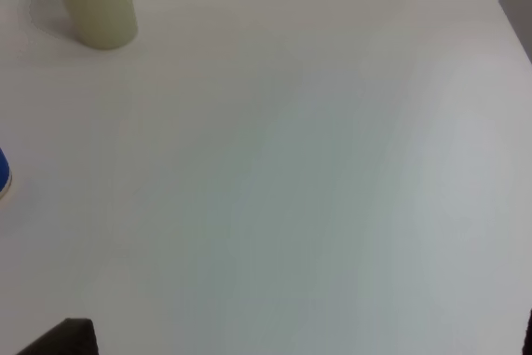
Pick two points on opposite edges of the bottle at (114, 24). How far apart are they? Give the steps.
Actual size: about 5.2 cm
Endpoints: (75, 24), (136, 24)
Apparent size = 136 - 75 = 61 px
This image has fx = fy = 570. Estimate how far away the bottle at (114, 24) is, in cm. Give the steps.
Distance = focal length * actual size / apparent size = 570 * 5.2 / 61 = 48.6 cm
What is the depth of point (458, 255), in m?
0.390
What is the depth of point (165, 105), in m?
0.475
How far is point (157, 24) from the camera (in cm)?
54.6
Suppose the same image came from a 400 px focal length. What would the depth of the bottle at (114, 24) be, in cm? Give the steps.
Distance = focal length * actual size / apparent size = 400 * 5.2 / 61 = 34.1 cm
